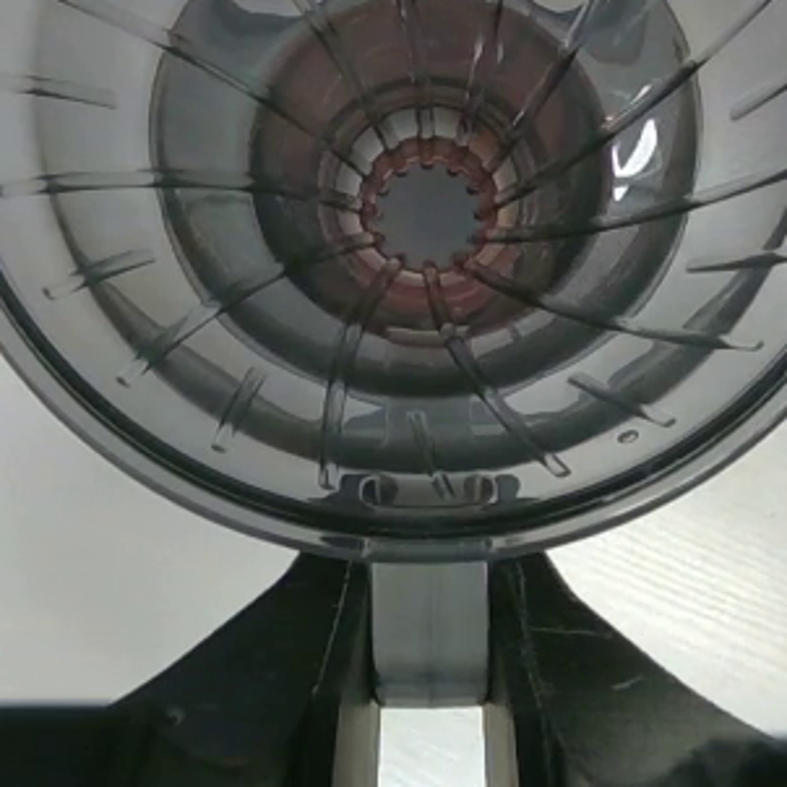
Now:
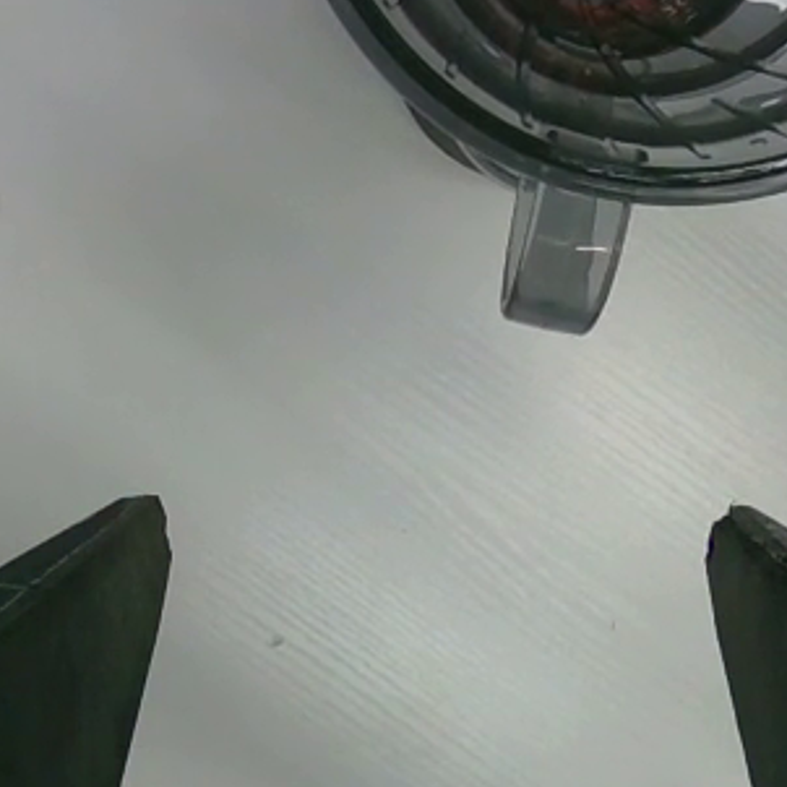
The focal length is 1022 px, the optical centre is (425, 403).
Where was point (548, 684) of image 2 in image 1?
out of view
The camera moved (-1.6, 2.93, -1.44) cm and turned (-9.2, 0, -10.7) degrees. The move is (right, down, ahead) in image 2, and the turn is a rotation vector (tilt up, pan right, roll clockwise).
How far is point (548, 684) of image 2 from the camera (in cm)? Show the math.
Same point in image 1: out of view, so can't triangulate
Estimated depth ≈ 36.5 cm
